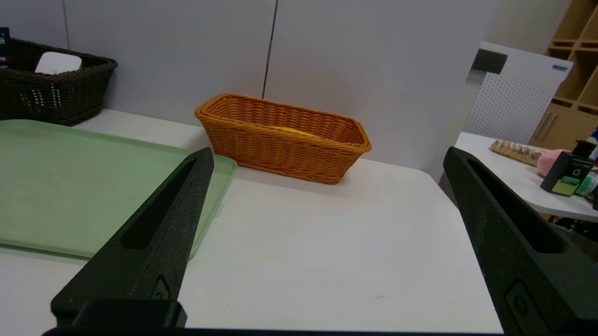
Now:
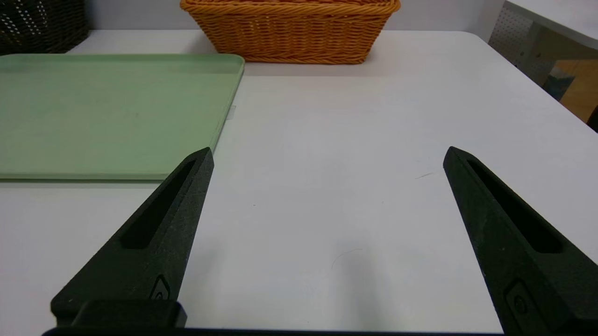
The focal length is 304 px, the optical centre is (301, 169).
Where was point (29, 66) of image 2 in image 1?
[40, 133]
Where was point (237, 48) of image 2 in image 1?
[233, 153]
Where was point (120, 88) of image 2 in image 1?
[121, 170]
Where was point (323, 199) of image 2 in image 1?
[290, 307]
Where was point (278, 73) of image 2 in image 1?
[264, 180]
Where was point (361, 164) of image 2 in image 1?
[326, 279]
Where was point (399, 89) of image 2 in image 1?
[364, 213]
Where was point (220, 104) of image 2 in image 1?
[210, 201]
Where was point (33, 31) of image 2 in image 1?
[56, 106]
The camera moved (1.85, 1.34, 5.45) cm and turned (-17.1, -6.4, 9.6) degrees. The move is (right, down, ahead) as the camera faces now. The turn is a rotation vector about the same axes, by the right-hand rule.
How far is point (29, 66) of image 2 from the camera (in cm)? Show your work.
Match in image 1: (40, 133)
Lens distortion: small
Corrected for the turn = (40, 133) rotated by (17.1, 6.4, -9.6) degrees = (72, 85)
Disparity in x = 72 - 29 = 43 px
Pixels from centre = 72 - 301 = -229 px
Depth = (focal length · move right - pixels from centre · move ahead) / disparity = (304 · 1.85 - (-229) · 5.45) / 43 = (562.4 - (-1248.05)) / 43 = 1810.45 / 43 = 42.1 cm
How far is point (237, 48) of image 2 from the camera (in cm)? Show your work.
Match in image 1: (233, 153)
Lens distortion: small
Corrected for the turn = (233, 153) rotated by (17.1, 6.4, -9.6) degrees = (256, 69)
Disparity in y = 69 - 48 = 21 px
Pixels from centre = 69 - 169 = -100 px
Depth = (focal length · move down - pixels from centre · move ahead) / disparity = (304 · 1.34 - (-100) · 5.45) / 21 = (407.36 - (-545)) / 21 = 952.36 / 21 = 45.4 cm
